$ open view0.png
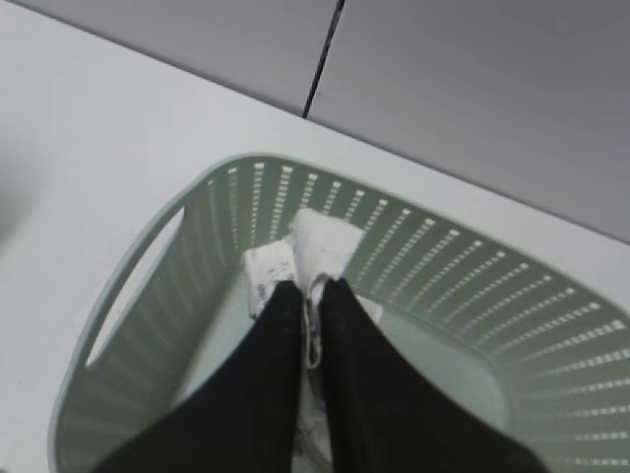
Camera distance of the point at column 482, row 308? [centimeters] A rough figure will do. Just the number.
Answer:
23
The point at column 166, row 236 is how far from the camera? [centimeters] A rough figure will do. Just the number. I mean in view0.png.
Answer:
25
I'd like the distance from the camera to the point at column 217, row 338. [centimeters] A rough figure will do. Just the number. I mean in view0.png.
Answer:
23
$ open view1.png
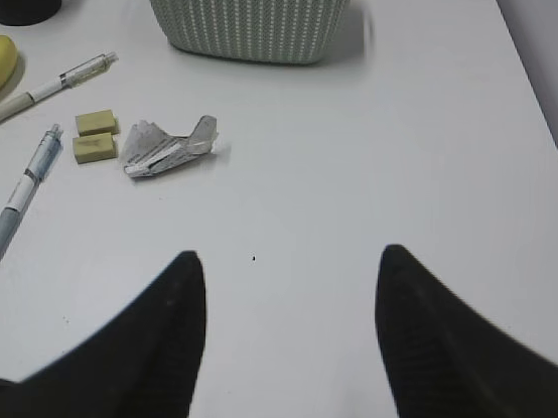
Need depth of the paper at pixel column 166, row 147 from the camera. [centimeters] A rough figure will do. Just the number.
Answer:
41
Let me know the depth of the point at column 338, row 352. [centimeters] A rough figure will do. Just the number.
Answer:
34
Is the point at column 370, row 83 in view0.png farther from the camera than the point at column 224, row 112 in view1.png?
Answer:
no
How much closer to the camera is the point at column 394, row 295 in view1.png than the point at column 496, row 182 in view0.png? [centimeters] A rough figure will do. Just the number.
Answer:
20
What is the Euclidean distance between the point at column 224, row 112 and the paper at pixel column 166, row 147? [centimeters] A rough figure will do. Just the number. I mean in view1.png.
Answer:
8
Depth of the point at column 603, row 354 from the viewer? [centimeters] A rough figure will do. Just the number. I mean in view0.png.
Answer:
20
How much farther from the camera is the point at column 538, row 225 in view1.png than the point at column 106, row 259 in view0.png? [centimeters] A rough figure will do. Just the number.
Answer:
16
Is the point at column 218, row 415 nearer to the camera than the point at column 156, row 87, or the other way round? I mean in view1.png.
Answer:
point at column 218, row 415
